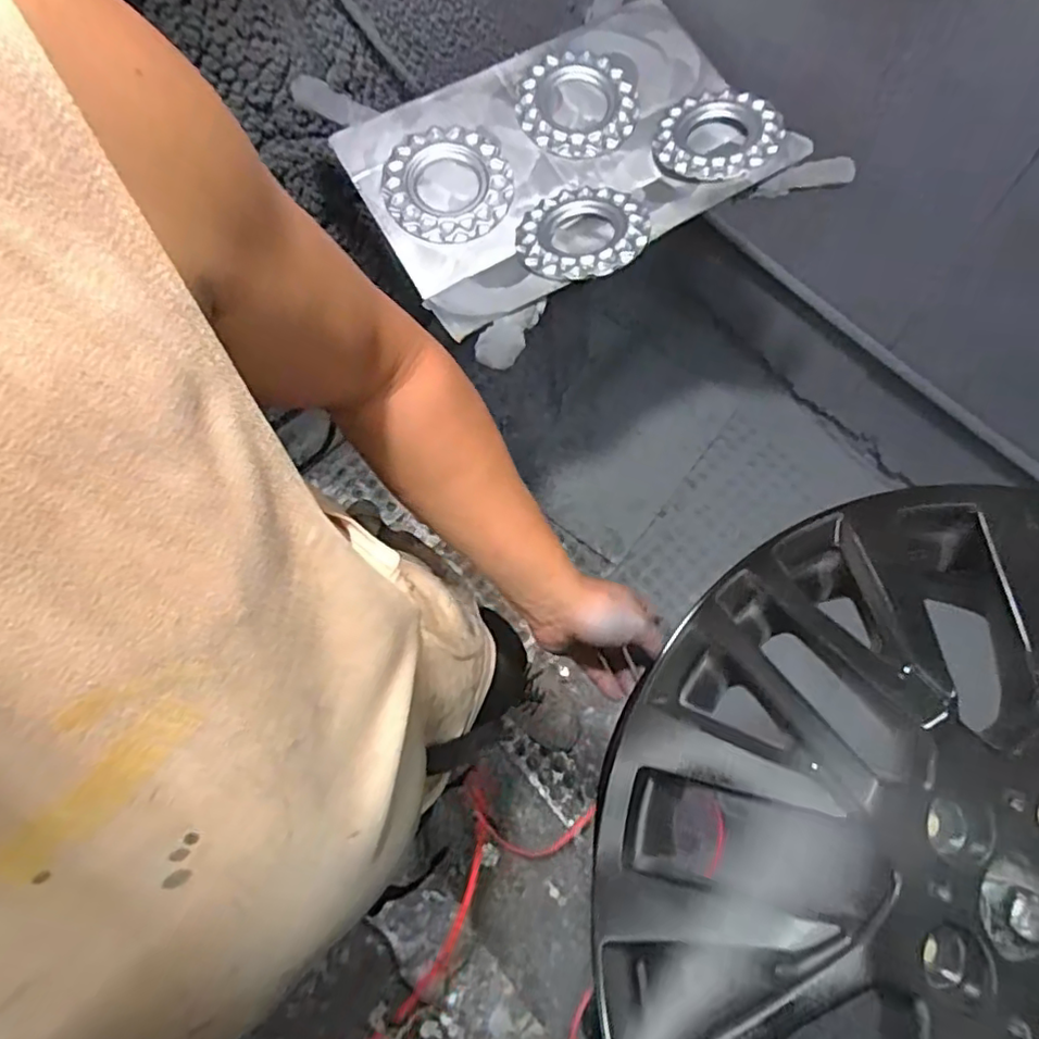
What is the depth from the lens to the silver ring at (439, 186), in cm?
85.0
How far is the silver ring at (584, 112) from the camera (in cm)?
89.1
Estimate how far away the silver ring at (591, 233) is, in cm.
81.5
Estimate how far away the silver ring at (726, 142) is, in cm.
86.7
